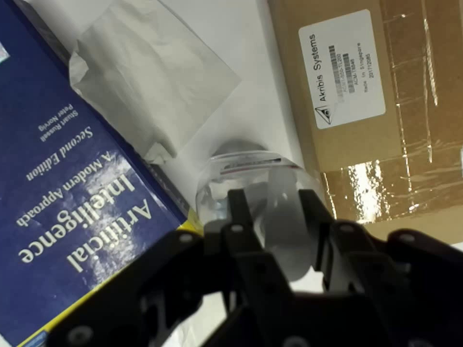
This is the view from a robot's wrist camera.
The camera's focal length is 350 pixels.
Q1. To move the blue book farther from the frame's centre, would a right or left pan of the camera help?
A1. Right.

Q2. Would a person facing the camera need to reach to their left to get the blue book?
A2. No.

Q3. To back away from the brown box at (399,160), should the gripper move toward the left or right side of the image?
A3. Left.

